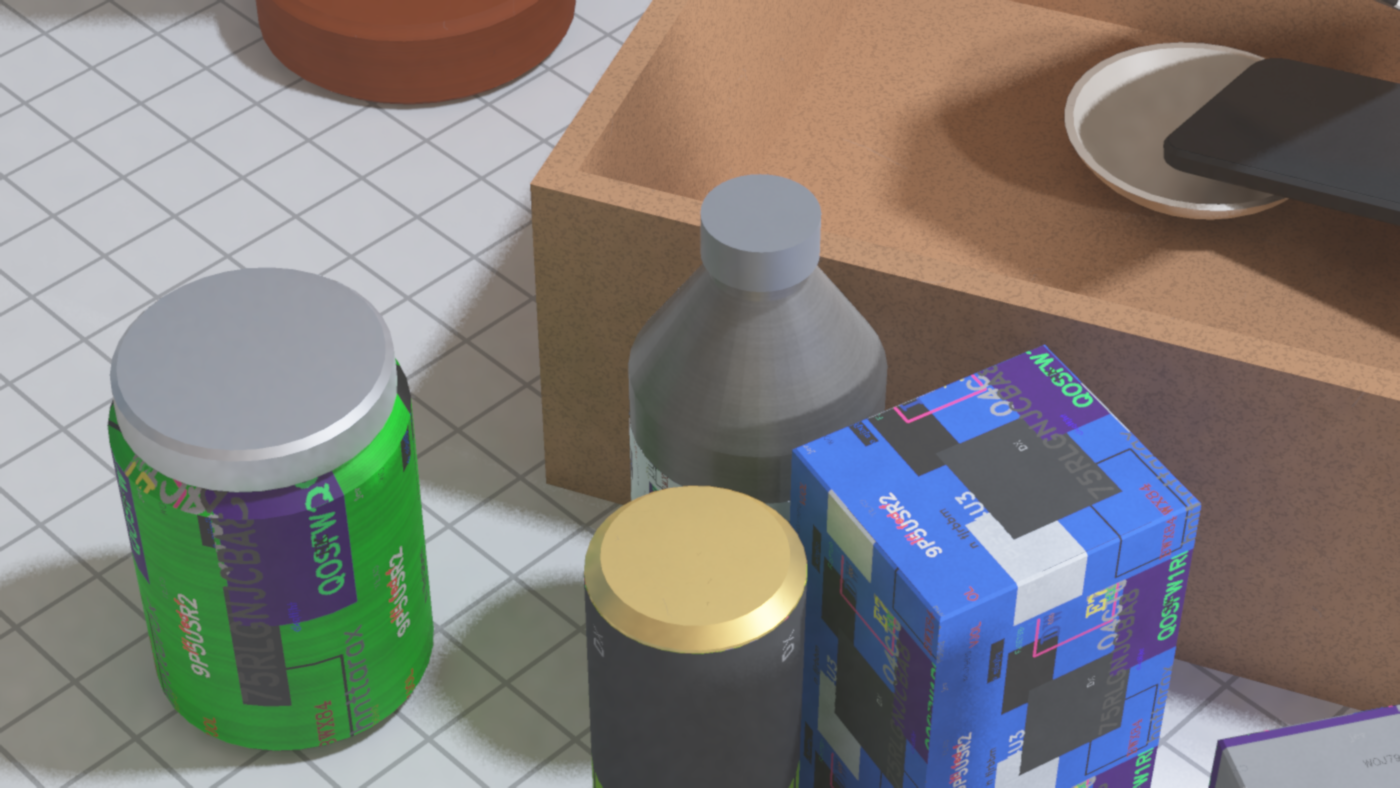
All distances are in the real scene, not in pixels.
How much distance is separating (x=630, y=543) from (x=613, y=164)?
0.18 m

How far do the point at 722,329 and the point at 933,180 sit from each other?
282 mm

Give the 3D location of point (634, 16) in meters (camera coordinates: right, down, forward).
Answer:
(-0.024, -0.140, 1.044)

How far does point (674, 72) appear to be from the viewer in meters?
0.85

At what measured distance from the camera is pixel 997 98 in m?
1.00

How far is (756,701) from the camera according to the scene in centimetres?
66.9

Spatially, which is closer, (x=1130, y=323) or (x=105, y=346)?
(x=1130, y=323)

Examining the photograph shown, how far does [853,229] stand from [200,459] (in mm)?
308

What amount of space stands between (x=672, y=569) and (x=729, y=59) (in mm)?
287

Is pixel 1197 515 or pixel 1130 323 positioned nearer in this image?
pixel 1197 515

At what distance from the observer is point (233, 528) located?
28.49 inches

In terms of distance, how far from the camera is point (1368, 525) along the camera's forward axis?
0.76 metres

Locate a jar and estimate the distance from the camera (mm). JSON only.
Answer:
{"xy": [273, 506], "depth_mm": 722}

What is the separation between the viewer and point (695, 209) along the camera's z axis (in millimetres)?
779

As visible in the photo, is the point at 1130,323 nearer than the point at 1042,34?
Yes

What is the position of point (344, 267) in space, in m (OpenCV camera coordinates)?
(-0.119, -0.042, 0.943)

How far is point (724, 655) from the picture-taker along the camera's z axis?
652 millimetres

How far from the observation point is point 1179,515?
67.9 centimetres
